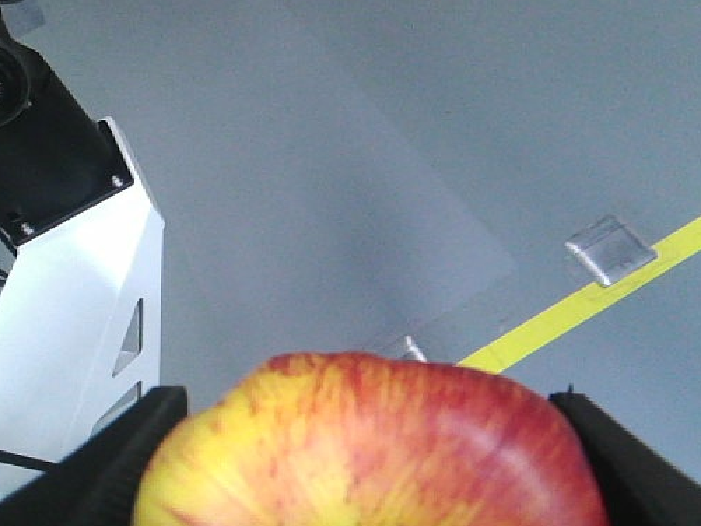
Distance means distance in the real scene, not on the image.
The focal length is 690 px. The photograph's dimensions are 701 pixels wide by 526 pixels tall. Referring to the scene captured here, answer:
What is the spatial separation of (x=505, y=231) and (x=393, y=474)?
1.25 m

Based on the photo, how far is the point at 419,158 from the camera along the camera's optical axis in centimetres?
144.2

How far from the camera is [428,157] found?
144.1 centimetres

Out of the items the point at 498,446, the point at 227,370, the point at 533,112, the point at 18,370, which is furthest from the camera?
the point at 533,112

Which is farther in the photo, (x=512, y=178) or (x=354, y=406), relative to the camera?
(x=512, y=178)

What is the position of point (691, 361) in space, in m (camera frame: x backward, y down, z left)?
(-1.094, 0.157, -0.544)

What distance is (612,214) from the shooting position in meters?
1.28

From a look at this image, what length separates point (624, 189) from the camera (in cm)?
131.1

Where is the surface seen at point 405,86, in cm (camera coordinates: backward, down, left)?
(-158.2, -40.6, -12.5)

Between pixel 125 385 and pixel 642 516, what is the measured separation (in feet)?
1.30

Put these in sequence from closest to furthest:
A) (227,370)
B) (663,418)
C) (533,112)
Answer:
(663,418) → (227,370) → (533,112)

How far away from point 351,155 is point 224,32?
0.59 metres

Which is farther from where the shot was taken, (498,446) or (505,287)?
(505,287)

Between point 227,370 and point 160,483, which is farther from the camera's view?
point 227,370

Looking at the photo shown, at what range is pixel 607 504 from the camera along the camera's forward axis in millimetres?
91

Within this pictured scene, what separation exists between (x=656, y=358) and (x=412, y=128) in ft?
2.29

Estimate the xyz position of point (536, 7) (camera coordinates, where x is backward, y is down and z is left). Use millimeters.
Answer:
(-1667, -617, -449)

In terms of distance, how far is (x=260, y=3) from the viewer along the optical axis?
1.86 meters

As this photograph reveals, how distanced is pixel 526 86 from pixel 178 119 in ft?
2.62

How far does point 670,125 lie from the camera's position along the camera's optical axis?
4.550 feet

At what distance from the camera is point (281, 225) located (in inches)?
54.92

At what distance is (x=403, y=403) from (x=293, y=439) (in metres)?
0.01

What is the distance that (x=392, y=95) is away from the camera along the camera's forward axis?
1570 millimetres
